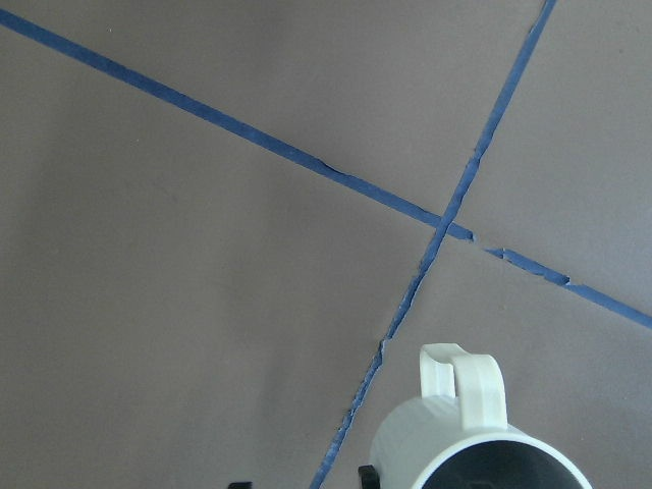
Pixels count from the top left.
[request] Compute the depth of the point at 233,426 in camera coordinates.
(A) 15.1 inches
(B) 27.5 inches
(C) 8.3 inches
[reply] (A) 15.1 inches
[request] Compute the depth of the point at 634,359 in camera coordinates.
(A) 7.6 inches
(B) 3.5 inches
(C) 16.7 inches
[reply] (C) 16.7 inches
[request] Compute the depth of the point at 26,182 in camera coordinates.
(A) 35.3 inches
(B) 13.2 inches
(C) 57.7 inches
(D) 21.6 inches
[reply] (B) 13.2 inches
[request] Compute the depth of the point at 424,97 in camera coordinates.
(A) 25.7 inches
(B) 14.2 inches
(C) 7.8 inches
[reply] (B) 14.2 inches
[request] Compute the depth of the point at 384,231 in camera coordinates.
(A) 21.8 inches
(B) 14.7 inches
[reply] (B) 14.7 inches
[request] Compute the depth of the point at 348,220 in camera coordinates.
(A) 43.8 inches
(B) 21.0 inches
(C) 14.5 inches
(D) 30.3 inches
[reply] (C) 14.5 inches
